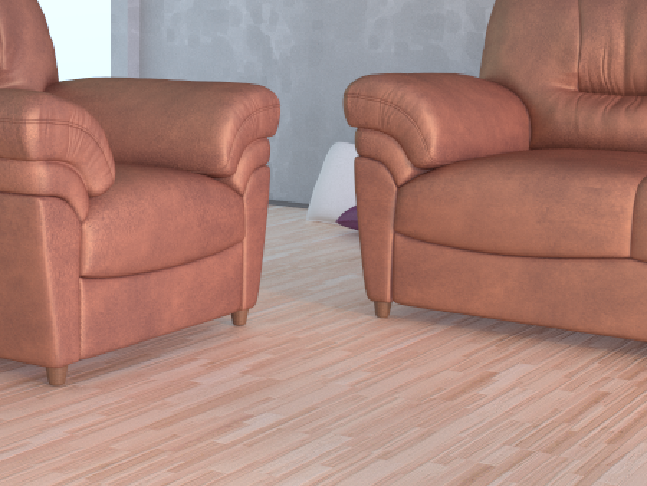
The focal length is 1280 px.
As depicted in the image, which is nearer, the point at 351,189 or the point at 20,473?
the point at 20,473

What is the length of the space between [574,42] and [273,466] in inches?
78.8

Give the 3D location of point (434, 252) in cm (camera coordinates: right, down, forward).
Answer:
(29, 2, 333)

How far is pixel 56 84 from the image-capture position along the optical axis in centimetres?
352

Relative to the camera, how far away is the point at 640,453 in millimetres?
2393

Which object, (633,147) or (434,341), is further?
(633,147)

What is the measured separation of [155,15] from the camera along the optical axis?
5.85m

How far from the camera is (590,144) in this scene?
145 inches

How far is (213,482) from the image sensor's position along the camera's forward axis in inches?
85.4

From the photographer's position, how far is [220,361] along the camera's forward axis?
296cm

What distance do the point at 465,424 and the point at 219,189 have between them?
924mm

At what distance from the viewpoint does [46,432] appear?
2408mm

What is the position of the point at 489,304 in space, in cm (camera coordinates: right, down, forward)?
(43, 16, 326)

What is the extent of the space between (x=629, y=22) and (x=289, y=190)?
2.18m

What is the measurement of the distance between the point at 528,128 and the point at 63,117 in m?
1.68

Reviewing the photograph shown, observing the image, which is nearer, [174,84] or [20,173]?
[20,173]

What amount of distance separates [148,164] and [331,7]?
2.35 meters

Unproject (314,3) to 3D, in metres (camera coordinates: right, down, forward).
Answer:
(-0.04, -1.01, 5.42)

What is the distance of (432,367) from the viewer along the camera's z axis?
9.73 feet

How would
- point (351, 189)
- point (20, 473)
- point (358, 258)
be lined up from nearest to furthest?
point (20, 473) < point (358, 258) < point (351, 189)

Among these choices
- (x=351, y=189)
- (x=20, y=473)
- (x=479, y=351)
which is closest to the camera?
(x=20, y=473)

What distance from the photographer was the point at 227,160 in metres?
3.11

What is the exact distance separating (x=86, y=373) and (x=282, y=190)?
2864 millimetres
